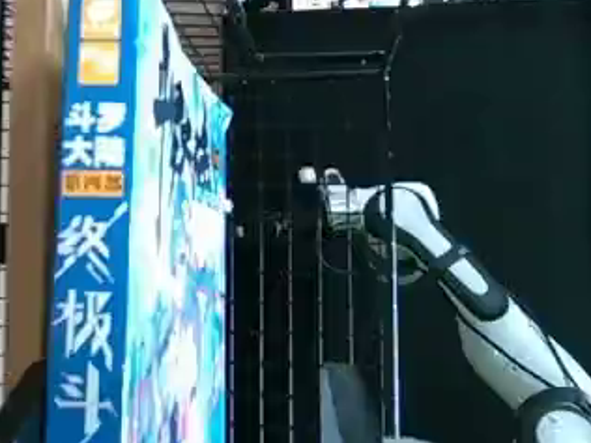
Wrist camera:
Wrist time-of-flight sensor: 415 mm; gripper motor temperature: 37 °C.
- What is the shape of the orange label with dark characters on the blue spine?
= The orange label is rectangular.
- Quick check: how far is the book at <126, 316> from point <560, 320>, in centimetres? Leave out the unit.
= 141.5
- Distance of the book at <126, 316> from the lens, in centimetres? Leave out the unit.
= 13.8
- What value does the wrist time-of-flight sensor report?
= It reports 415 mm.
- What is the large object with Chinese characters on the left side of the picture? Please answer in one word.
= Book
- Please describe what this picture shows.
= The picture shows a blue book with white Chinese characters on its spine standing at the left, with a white and black robotic arm and a dark wire rack against a black background.
